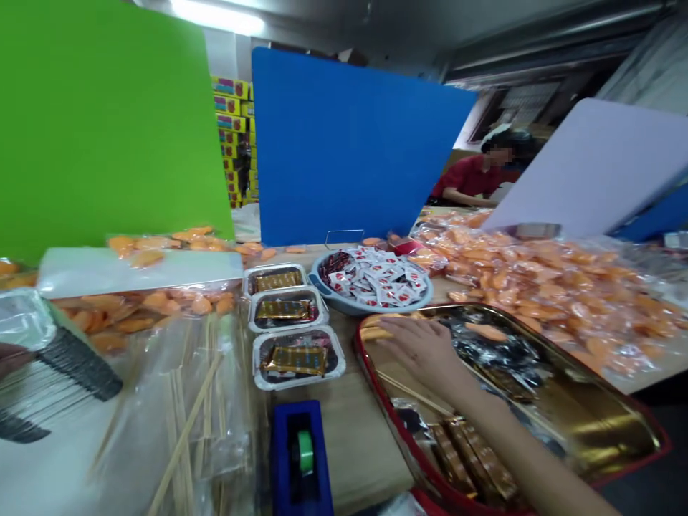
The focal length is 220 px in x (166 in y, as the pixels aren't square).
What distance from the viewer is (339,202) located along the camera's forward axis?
0.739 m

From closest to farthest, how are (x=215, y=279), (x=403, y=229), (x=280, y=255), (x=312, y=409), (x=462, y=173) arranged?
(x=312, y=409) < (x=215, y=279) < (x=280, y=255) < (x=403, y=229) < (x=462, y=173)

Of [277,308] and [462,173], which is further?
[462,173]

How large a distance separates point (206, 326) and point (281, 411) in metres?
0.221

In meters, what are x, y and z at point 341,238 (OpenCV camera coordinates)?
(-0.015, -0.098, 0.867)

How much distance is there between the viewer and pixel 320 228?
2.604 ft

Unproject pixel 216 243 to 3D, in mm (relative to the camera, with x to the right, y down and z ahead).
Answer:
(-346, -52, 569)

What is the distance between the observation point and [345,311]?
0.506m

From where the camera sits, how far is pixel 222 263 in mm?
486

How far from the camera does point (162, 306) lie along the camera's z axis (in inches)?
16.52

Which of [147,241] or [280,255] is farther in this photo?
[280,255]

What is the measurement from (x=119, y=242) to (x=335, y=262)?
494 mm

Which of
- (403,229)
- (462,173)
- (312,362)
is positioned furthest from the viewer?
(462,173)

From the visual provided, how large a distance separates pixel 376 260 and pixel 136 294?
546mm

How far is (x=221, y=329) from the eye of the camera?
1.257 ft

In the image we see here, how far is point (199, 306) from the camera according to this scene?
0.441 m

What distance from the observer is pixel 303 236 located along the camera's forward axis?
2.592 ft

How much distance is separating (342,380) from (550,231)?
906 millimetres

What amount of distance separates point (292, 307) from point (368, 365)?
18.2 centimetres

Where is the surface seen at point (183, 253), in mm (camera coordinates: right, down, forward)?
(-365, -14, 468)

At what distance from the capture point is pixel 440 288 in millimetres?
732

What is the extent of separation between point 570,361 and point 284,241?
0.772 meters

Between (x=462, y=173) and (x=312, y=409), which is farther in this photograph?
(x=462, y=173)
